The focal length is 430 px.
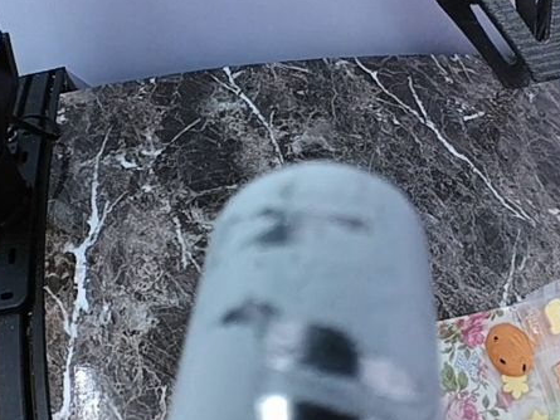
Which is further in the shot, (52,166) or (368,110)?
(368,110)

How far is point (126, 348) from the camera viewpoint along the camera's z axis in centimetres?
26.4

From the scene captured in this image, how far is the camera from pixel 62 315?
0.273m

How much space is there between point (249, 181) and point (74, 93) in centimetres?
23.4

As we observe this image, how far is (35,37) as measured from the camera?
1.377 feet

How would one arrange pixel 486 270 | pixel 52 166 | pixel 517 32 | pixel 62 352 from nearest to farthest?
1. pixel 517 32
2. pixel 62 352
3. pixel 486 270
4. pixel 52 166

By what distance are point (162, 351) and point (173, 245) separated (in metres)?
0.084

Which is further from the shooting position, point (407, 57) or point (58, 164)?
point (407, 57)

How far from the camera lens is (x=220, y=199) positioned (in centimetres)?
35.0

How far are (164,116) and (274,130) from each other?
11.1 centimetres

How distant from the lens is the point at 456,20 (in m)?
0.220

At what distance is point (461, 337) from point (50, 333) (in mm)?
292

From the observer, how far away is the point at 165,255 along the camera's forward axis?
31.2 centimetres

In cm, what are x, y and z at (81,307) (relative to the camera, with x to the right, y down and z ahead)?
(-14.1, 6.9, 27.9)

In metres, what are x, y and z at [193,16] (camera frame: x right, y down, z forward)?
(-0.101, -0.221, 0.456)

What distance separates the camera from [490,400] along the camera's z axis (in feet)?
0.829

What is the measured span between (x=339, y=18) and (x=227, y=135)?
0.760 ft

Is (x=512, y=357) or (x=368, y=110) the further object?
(x=368, y=110)

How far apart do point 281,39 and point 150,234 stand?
1.013 feet

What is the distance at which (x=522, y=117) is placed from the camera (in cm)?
47.2

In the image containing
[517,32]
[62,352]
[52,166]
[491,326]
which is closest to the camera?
[517,32]

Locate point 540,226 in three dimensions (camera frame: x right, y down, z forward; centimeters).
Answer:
(24.9, 1.6, 36.1)

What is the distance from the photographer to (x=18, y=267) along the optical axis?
0.923 ft
